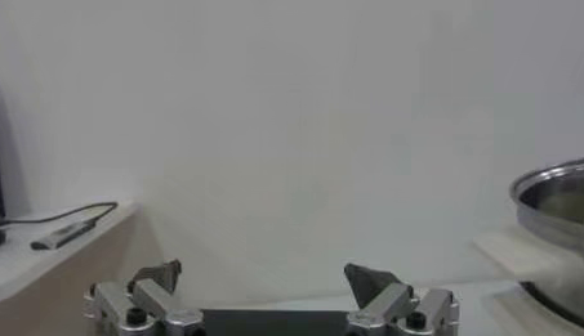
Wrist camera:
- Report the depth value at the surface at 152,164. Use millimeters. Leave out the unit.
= 699
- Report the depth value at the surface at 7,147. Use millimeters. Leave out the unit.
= 708
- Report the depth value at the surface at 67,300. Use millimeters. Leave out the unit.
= 747
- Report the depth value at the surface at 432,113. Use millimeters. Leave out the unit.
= 668
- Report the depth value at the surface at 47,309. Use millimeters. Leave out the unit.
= 753
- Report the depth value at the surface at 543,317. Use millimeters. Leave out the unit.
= 345
